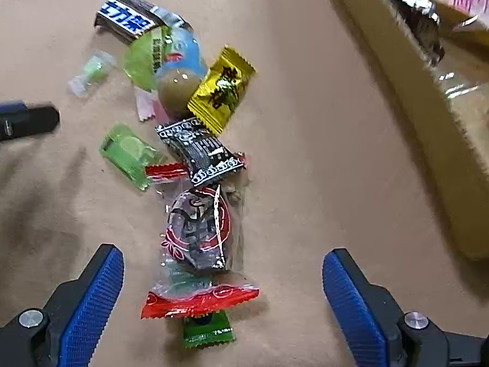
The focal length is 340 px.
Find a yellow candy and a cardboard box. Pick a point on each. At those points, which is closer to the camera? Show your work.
Yellow candy: pixel (223, 89), depth ≈ 18.5 cm
Cardboard box: pixel (485, 179), depth ≈ 9.2 cm
Comparison: 9.2 < 18.5
Closer: cardboard box
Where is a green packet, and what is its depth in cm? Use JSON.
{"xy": [128, 153], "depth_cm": 20.4}
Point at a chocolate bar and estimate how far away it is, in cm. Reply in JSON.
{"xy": [130, 18], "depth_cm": 21.6}
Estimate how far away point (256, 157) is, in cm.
18.5
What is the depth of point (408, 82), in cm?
14.0
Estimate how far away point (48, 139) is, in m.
0.226
